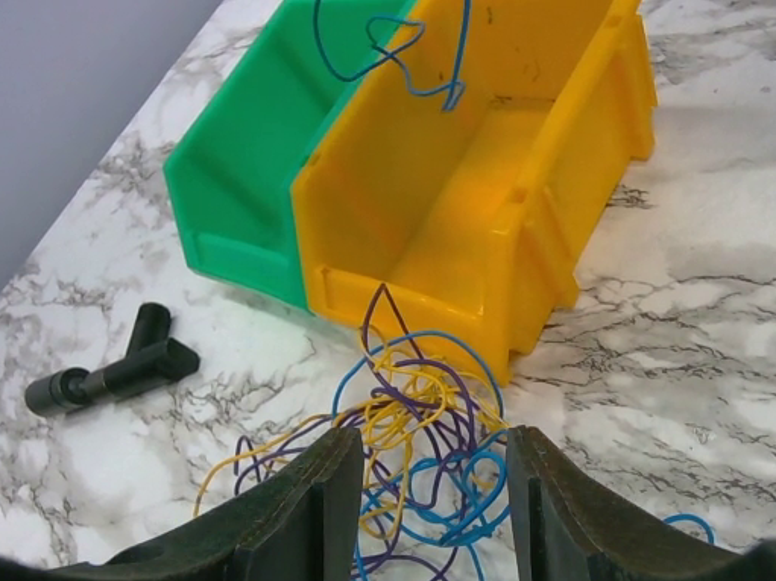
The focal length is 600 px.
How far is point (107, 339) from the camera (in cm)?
43.4
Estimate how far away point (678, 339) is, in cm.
25.0
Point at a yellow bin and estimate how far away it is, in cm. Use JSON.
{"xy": [470, 208], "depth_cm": 33.0}
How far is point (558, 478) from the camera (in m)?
0.104
